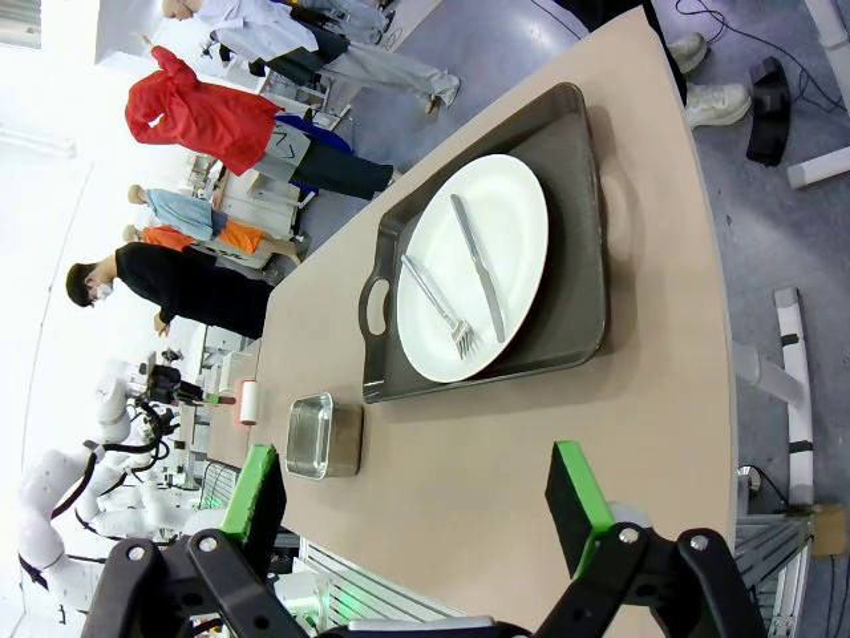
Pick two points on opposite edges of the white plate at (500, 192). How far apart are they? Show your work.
True size ≈ 25.6 cm
Opposite edges: (435, 380), (509, 156)
Size in the image = √((509 − 435)² + (380 − 156)²) = 236 px
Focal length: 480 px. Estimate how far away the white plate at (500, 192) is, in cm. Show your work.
Depth = focal length × true size ÷ size in the image = 480 × 25.6 ÷ 236 = 52.1 cm
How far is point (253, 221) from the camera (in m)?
4.47
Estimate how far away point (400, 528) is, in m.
0.55
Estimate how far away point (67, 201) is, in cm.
418.7
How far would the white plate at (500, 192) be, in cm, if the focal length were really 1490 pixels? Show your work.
Depth = focal length × true size ÷ size in the image = 1490 × 25.6 ÷ 236 = 161.6 cm
